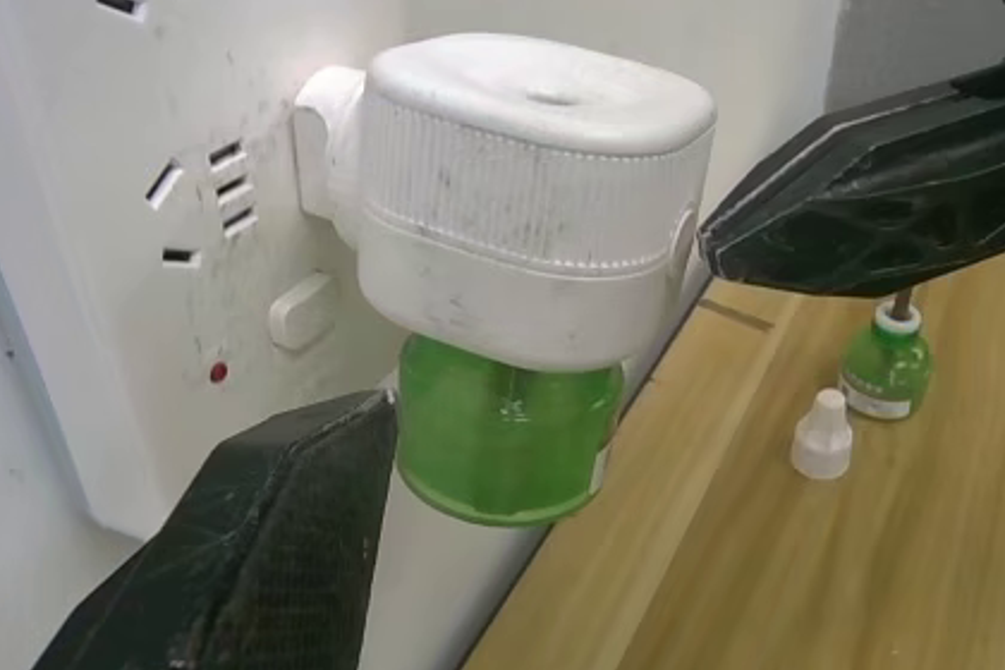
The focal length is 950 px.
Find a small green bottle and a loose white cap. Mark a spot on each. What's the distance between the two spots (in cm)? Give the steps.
Small green bottle: at (886, 367), depth ≈ 46.3 cm
Loose white cap: at (826, 434), depth ≈ 43.1 cm
Difference across the image ≈ 4.7 cm
Depth difference = 46.3 − 43.1 = 3.2 cm
Distance = √(difference across the image² + depth difference²) = √(4.7² + 3.2²) = 5.7 cm
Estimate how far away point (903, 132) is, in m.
0.137
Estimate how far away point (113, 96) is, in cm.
13.3
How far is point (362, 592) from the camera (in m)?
0.090
